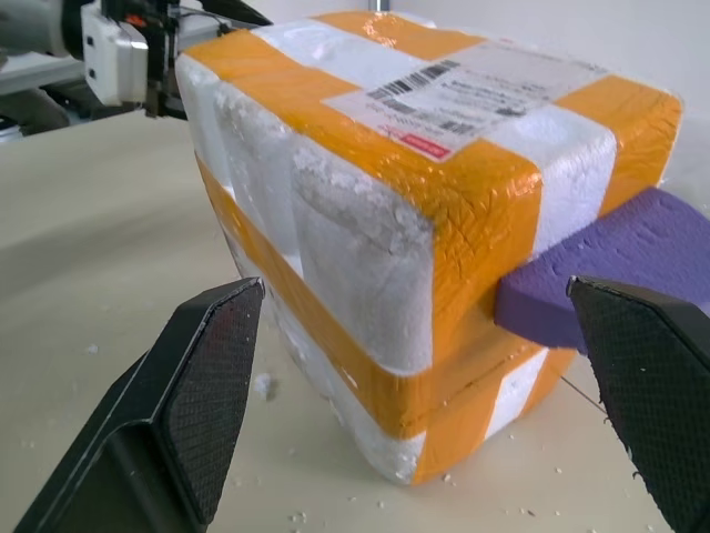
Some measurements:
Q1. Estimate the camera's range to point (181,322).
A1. 0.074m.

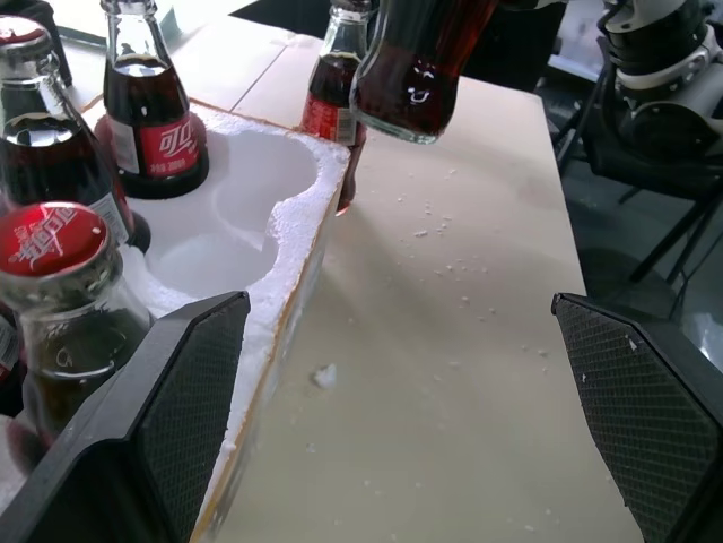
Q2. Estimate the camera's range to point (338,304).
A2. 0.330m.

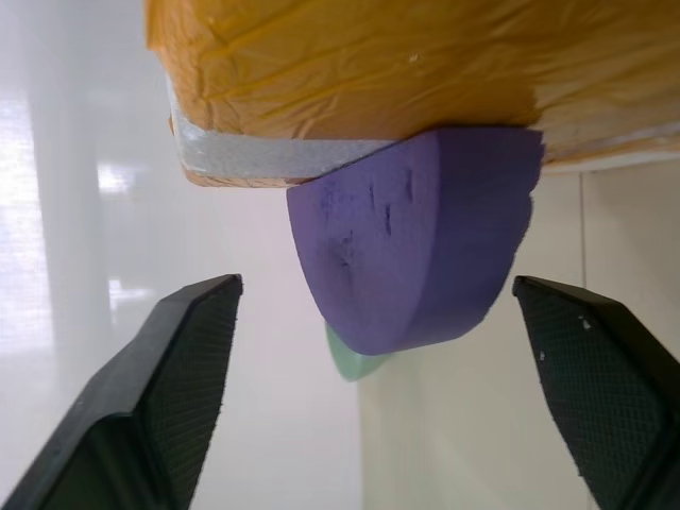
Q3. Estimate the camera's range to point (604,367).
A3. 0.071m.

